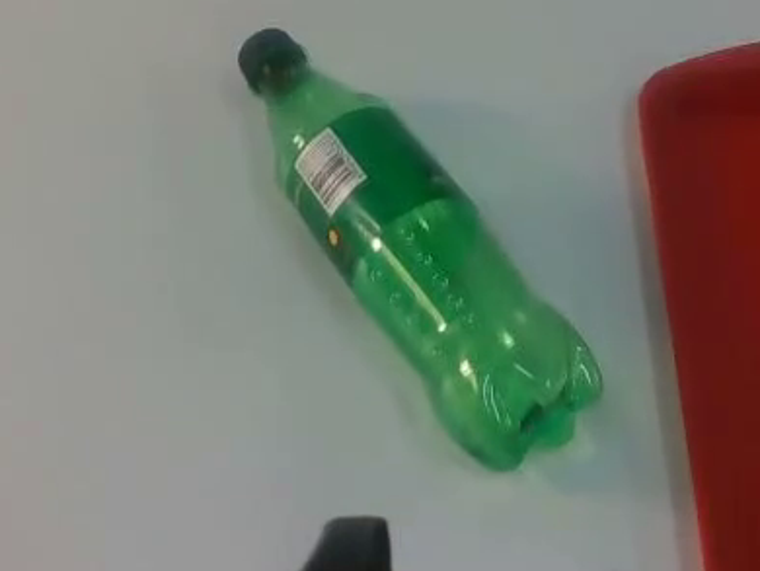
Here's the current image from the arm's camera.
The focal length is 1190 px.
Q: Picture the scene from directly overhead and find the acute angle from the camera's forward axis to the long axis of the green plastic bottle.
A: ~37 degrees
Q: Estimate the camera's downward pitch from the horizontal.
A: ~51 degrees
